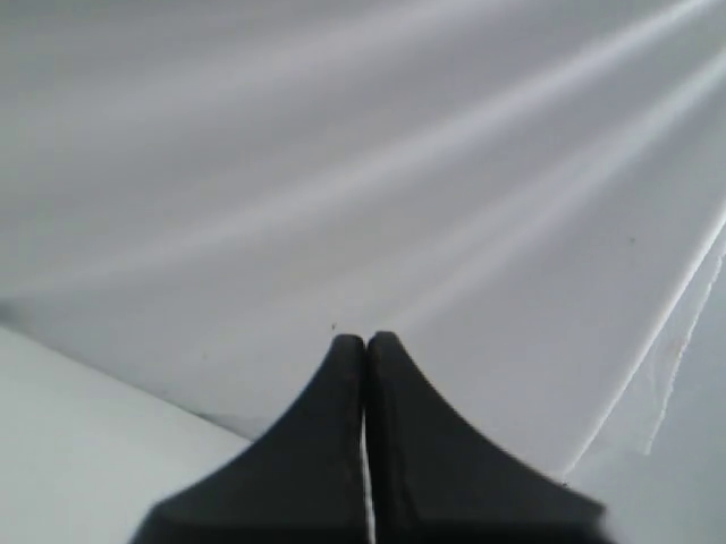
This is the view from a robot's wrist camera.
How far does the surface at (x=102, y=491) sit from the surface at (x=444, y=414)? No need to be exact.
524 millimeters
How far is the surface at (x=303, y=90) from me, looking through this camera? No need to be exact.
598 millimeters
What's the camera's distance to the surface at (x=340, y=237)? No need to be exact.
652 millimeters
